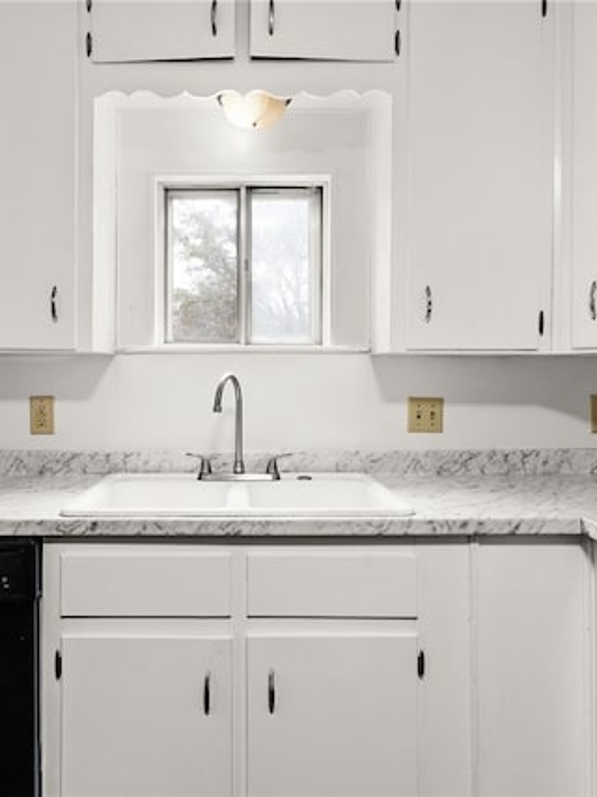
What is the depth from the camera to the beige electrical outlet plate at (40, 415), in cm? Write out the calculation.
Edge pixels: (42, 395), (41, 435)
Physical size across the line of sight ≈ 12.2 cm
Apparent size = √((42 − 41)² + (435 − 395)²) = 40 px
Focal length ≈ 770 px
Depth = focal length × physical size / apparent size = 770 × 12.2 / 40 = 234.8 cm
